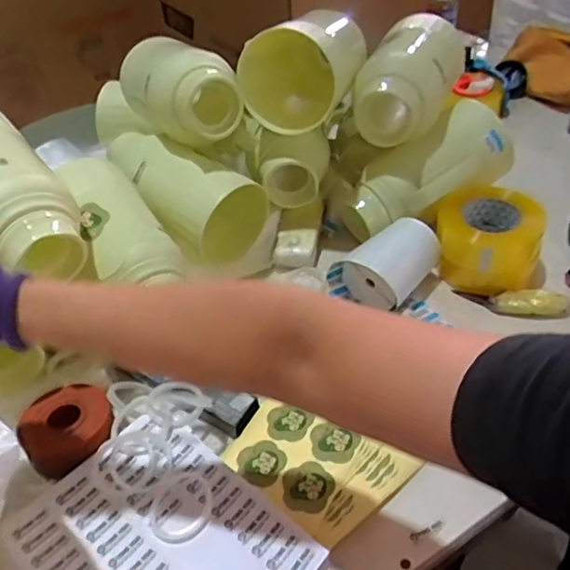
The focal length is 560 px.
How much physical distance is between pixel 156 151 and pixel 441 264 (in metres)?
0.427

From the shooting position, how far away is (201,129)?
733 millimetres

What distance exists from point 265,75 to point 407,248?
0.332 m

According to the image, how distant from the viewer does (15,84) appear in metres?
2.081

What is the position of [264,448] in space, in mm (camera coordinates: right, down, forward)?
(-22, 179, 615)

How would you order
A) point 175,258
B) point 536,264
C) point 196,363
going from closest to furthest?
point 196,363 < point 175,258 < point 536,264

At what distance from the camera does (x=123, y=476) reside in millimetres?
585

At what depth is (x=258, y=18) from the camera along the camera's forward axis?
136.0 cm

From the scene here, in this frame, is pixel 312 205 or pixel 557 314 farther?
pixel 312 205

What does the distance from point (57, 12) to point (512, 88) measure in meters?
1.557

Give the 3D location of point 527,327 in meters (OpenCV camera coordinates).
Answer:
(0.316, 0.055, 0.734)

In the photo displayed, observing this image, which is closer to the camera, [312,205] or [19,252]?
[19,252]

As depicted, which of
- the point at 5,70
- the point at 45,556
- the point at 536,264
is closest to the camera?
the point at 45,556

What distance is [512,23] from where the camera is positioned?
4.064 ft

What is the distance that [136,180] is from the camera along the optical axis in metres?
0.796

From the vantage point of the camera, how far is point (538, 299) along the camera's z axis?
72.8 centimetres

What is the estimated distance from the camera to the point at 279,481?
22.82 inches

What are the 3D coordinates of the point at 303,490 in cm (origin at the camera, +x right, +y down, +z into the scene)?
(1.9, 20.9, 57.4)

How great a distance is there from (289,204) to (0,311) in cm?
48.1

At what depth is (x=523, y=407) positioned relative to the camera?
27.1 centimetres

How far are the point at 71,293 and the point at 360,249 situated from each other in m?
0.427

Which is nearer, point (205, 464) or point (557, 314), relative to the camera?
point (205, 464)

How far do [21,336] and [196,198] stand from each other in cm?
36.5
